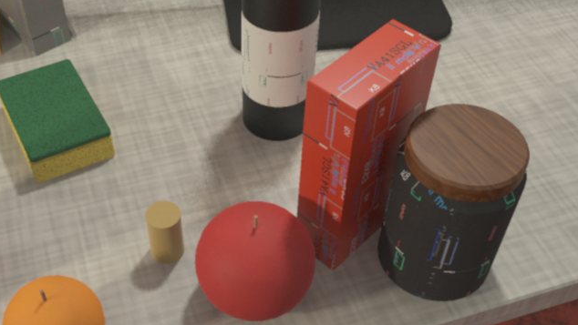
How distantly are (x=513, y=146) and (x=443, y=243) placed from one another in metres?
0.075

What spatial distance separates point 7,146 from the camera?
63.0 centimetres

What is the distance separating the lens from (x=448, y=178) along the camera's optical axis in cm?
45.6

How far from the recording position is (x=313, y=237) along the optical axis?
0.549 metres

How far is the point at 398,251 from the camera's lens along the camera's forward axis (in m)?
0.521

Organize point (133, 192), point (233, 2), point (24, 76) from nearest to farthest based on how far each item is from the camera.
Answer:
point (133, 192) → point (24, 76) → point (233, 2)

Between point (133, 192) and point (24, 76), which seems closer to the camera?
point (133, 192)

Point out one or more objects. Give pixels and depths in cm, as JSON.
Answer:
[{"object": "jar", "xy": [451, 200], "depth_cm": 46.5}, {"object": "box", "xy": [359, 136], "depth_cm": 46.0}, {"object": "cylinder", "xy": [165, 231], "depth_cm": 52.6}]

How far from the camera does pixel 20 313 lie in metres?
0.456

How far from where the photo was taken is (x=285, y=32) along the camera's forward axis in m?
0.562

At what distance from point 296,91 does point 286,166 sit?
0.063 m

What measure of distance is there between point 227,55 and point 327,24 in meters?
0.104

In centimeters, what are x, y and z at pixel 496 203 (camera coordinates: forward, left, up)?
(46.7, -12.6, -2.5)

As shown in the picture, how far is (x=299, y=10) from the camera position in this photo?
1.810ft

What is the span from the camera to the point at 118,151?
0.631 meters

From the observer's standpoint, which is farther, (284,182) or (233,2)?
(233,2)

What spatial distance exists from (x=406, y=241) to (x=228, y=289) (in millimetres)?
124

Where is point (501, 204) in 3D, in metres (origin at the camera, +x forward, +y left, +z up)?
(0.468, -0.130, -0.026)
